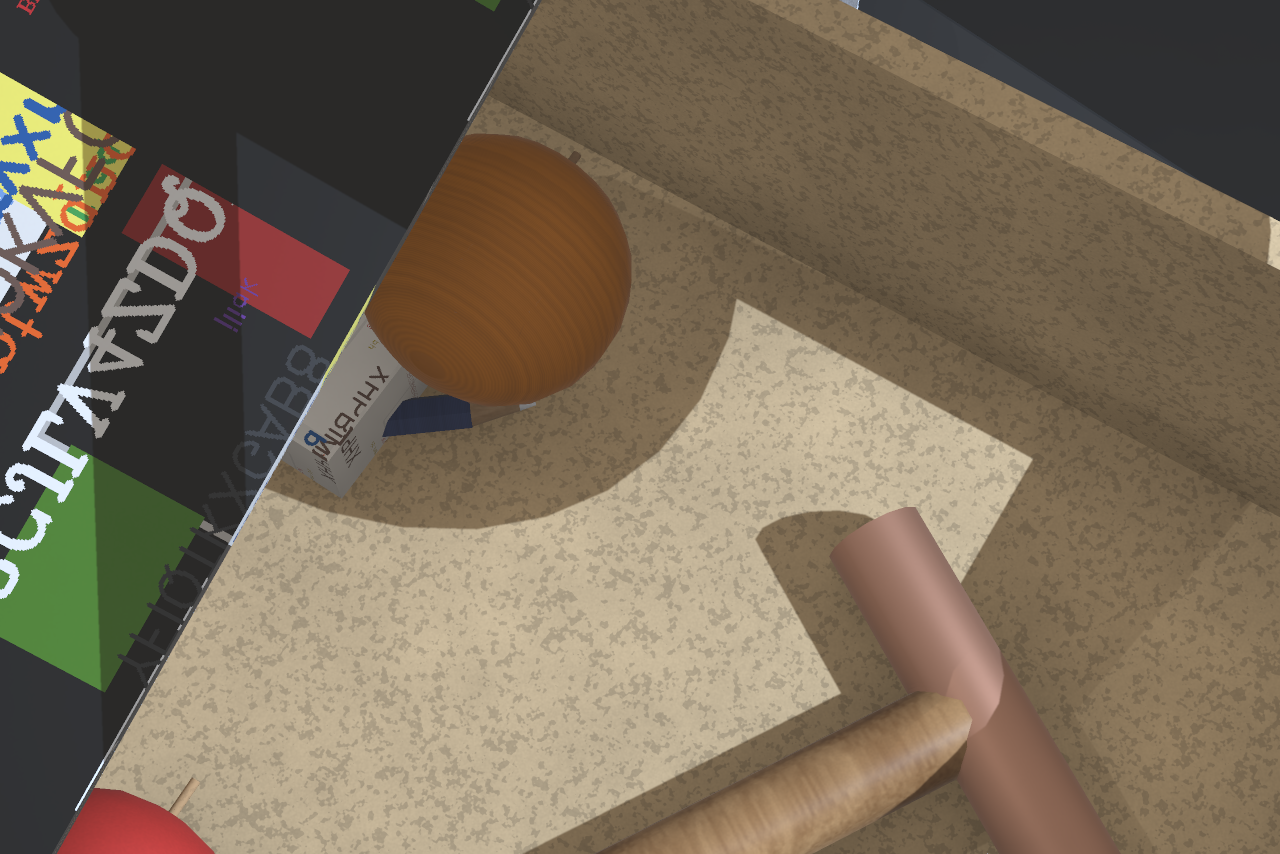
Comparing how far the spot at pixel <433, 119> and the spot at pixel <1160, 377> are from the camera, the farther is the spot at pixel <1160, 377>.
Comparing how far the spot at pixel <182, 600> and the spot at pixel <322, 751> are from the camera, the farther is the spot at pixel <322, 751>.
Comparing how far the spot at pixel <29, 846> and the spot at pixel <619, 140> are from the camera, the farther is the spot at pixel <619, 140>.
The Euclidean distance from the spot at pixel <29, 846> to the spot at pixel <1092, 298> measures 288 millimetres.
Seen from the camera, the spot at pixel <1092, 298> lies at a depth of 556 millimetres.
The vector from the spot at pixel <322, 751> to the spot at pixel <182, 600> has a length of 134 millimetres.
